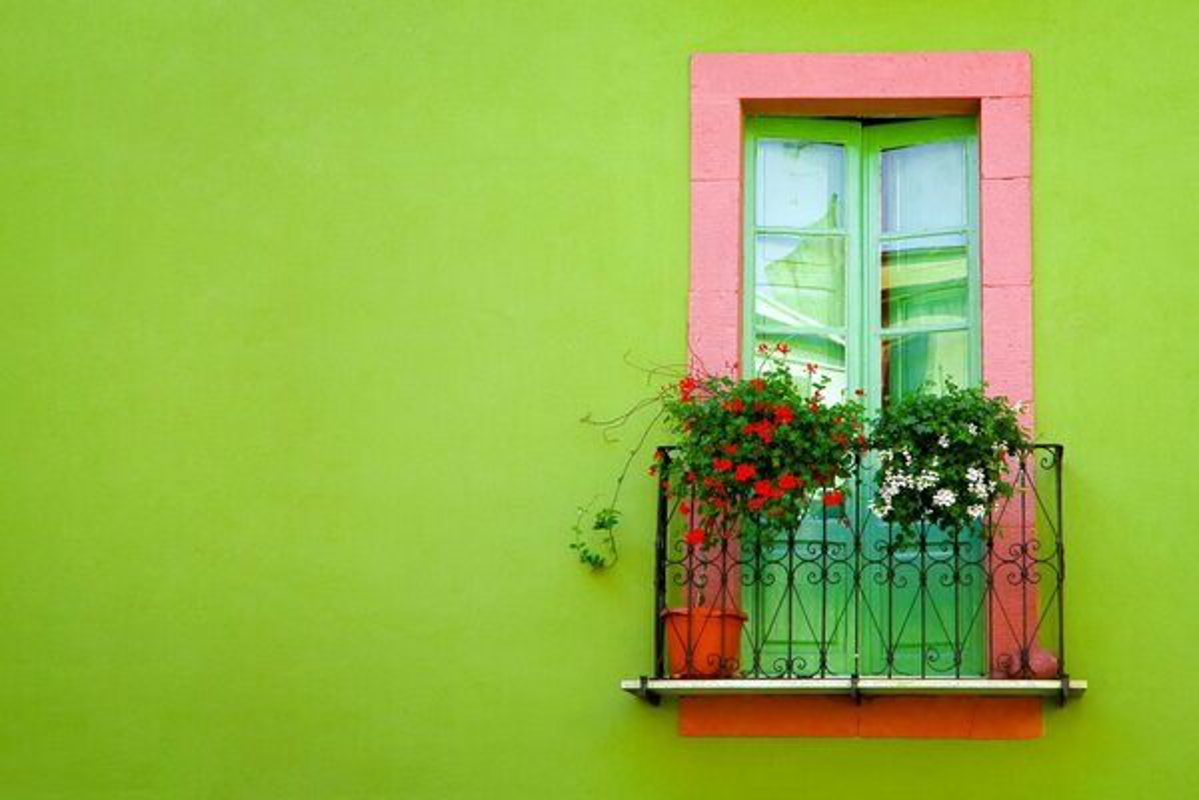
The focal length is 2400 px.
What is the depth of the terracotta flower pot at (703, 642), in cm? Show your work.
Edge pixels: (664, 635), (741, 635)
Physical span ≈ 26.9 cm
Span in pixels = 741 − 664 = 77 px
Depth = focal length × physical span ÷ span in pixels = 2400 × 26.9 ÷ 77 = 838.4 cm
